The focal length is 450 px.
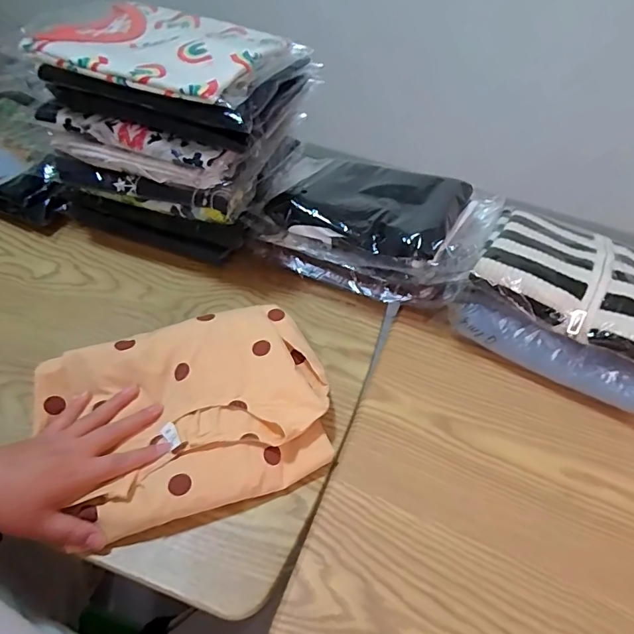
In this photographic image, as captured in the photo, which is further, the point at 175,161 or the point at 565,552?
the point at 175,161

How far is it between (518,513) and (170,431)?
0.339m

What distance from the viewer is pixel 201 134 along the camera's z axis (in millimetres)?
483

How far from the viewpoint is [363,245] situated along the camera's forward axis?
535 mm

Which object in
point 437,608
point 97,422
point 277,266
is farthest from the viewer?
point 277,266

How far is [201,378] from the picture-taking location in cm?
44.7

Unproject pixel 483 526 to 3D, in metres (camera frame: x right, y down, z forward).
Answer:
(0.154, 0.194, 0.421)

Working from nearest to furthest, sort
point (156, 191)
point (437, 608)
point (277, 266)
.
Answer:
point (437, 608) < point (156, 191) < point (277, 266)

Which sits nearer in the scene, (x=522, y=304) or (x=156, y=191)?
(x=522, y=304)

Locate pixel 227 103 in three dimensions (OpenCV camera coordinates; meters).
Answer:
(-0.087, -0.208, 0.443)

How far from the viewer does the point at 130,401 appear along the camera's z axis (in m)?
0.447

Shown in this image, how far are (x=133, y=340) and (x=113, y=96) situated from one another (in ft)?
0.859

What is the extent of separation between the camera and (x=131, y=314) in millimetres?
553

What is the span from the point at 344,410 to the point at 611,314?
0.942 feet

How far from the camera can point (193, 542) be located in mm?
400

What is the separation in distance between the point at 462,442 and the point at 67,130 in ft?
1.849

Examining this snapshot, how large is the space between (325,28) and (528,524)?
2.241 feet

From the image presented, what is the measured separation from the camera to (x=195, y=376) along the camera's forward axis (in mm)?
449

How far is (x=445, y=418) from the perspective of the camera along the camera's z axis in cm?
49.0

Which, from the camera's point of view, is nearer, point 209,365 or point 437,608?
point 437,608

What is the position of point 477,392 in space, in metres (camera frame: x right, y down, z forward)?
(0.181, 0.085, 0.512)

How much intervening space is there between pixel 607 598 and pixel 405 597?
6.93 inches

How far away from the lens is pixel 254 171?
0.539 metres
